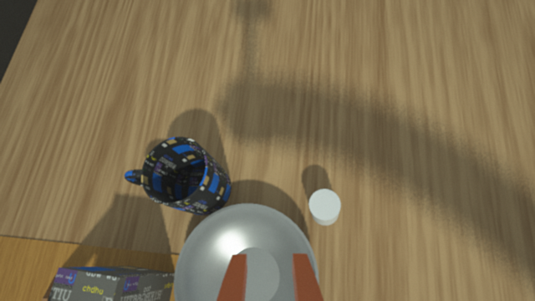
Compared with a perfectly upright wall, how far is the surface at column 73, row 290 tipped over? about 90 degrees
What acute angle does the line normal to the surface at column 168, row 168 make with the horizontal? about 1 degree
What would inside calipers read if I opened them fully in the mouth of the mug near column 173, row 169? about 6.9 centimeters
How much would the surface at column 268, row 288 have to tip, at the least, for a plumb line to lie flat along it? about 90 degrees
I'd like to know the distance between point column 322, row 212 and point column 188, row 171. about 18.6 centimeters
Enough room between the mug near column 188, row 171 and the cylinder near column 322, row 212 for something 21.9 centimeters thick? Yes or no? no
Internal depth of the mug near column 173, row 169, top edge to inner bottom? about 8.6 centimeters
